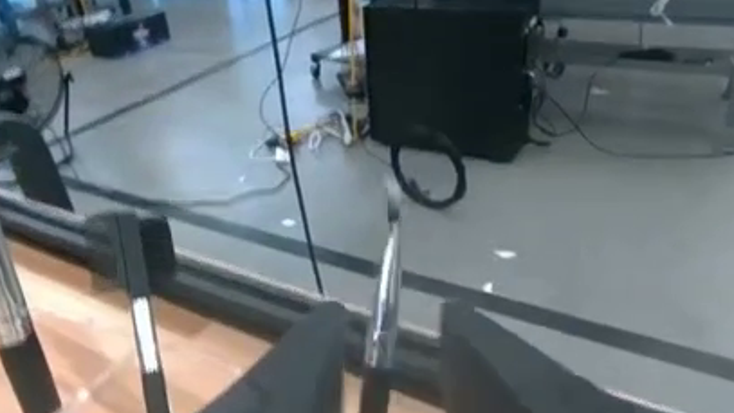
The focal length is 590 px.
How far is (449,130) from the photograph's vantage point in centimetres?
220.3

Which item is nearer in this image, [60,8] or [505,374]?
[505,374]

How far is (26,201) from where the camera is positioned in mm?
384

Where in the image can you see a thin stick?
(377,305)

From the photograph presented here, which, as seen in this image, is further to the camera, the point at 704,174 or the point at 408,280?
the point at 704,174

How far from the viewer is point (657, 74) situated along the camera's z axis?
2804 mm

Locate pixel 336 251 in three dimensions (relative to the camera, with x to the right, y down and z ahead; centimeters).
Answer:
(-9.5, 13.8, 177.0)

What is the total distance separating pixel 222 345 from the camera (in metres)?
0.281

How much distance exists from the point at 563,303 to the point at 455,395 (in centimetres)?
149.9

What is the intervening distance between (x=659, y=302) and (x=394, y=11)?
4.159ft

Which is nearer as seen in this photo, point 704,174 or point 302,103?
point 704,174

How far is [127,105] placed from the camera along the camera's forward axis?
2.980 metres

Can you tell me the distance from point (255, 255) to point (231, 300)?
151.7 centimetres

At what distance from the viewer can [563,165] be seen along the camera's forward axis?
2130 mm

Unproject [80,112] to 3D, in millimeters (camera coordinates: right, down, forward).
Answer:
(-1476, -482, 2949)

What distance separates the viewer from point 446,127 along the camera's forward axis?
7.235 ft

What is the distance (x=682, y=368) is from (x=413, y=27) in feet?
4.459

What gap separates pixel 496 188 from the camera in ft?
6.637
